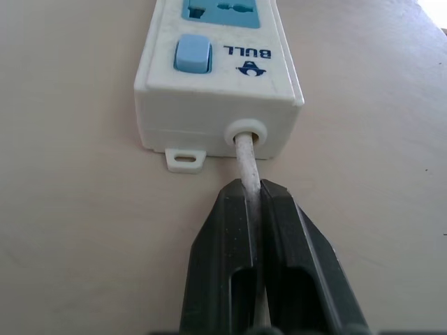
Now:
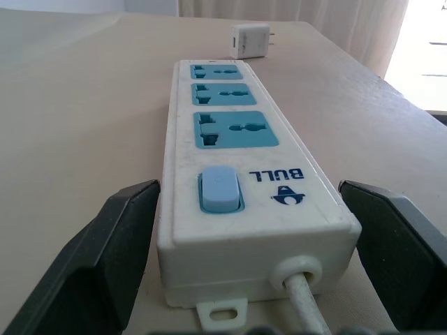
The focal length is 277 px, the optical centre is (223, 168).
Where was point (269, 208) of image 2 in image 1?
[232, 75]
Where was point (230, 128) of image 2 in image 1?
[218, 5]
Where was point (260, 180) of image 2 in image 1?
[231, 53]
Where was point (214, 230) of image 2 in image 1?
[180, 83]
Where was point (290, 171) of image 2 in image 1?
[261, 51]
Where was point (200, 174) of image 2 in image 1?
[179, 39]
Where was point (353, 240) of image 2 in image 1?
[295, 112]
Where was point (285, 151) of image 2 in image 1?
[263, 34]
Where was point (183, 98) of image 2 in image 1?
out of view
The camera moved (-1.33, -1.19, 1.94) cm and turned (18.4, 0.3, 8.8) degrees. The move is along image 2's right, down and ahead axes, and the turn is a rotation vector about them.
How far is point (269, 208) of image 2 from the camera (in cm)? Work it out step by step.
In image 1: (232, 75)
Lens distortion: small
Corrected for the turn = (232, 75) rotated by (-18.4, -0.3, -8.8) degrees = (223, 167)
Shift in x = 223 - 269 = -46 px
Pixels from centre = 223 - 223 = 0 px
Depth = (focal length * move right - pixels from centre * move ahead) / shift = (277 * (-1.33) - 0 * 1.94) / (-46) = (-368.41 - 0) / (-46) = -368.41 / (-46) = 8.0 cm
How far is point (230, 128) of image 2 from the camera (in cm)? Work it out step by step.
In image 1: (218, 5)
Lens distortion: small
Corrected for the turn = (218, 5) rotated by (-18.4, -0.3, -8.8) degrees = (202, 111)
Shift in x = 202 - 230 = -28 px
Pixels from centre = 202 - 223 = -21 px
Depth = (focal length * move right - pixels from centre * move ahead) / shift = (277 * (-1.33) - (-21) * 1.94) / (-28) = (-368.41 - (-40.74)) / (-28) = -327.67 / (-28) = 11.7 cm
